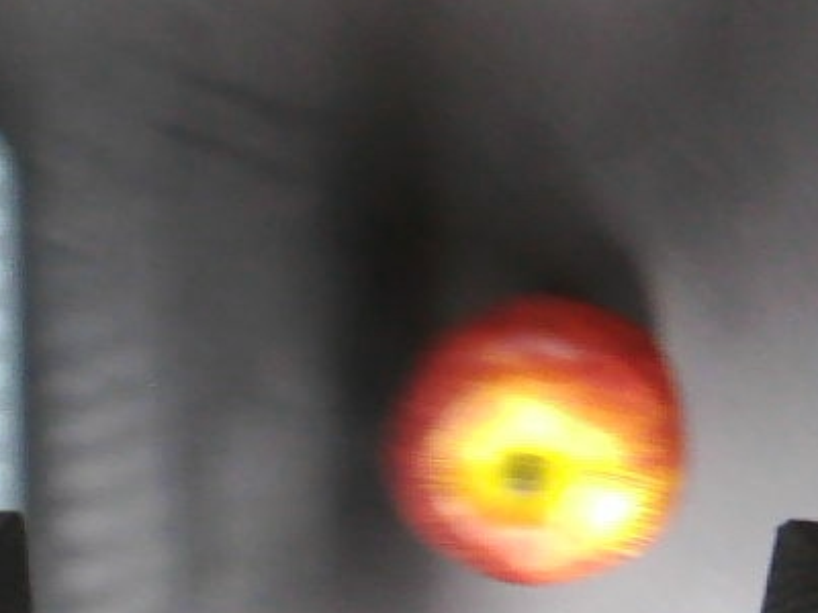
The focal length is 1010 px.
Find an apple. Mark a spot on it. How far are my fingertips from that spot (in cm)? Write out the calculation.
Where the fingertips would meet: at (420, 581), depth ≈ 12.0 cm
Apple: at (536, 430), depth ≈ 22.7 cm
Ahead = object depth − fingertip depth = 22.7 − 12.0 = 10.7 cm
Right of the fingertips ≈ 2.6 cm
Down from the fingertips ≈ -0.7 cm
Distance = √(ahead² + right² + down²) = √(10.7² + 2.6² + (-0.7)²) = 11.0 cm
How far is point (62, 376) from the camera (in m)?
0.337
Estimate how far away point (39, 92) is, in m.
0.331
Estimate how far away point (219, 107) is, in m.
0.322
